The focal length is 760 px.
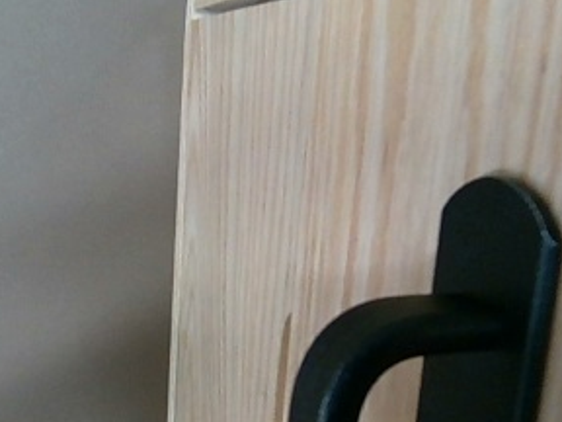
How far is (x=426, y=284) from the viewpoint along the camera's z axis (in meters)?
0.150

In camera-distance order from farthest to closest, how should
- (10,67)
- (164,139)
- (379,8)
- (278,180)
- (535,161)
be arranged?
(164,139) > (10,67) > (278,180) > (379,8) > (535,161)

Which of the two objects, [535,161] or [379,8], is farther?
[379,8]

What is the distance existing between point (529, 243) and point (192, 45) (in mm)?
237

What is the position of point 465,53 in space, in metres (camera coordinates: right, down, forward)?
(0.032, -0.027, 0.142)

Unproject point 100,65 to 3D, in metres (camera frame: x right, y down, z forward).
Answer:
(-0.079, -0.063, 0.334)

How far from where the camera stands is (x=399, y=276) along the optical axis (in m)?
0.160

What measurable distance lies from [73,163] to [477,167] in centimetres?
23.6

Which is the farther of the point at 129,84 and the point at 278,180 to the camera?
the point at 129,84

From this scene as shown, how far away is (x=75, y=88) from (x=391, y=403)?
0.230 meters

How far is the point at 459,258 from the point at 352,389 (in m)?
0.033

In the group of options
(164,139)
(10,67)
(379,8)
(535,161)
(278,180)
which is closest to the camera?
(535,161)

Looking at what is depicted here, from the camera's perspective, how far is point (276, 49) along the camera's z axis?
0.771ft

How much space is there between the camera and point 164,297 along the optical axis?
362 mm

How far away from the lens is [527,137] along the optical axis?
0.411 ft

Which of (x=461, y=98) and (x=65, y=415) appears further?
(x=65, y=415)

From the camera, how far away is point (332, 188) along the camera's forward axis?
0.633ft

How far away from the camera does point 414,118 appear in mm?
157

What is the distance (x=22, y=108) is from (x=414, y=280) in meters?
0.226

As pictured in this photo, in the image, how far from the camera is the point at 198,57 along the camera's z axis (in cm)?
32.1

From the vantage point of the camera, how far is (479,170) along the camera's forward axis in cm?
13.6

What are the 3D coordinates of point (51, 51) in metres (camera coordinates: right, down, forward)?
(-0.098, -0.067, 0.325)
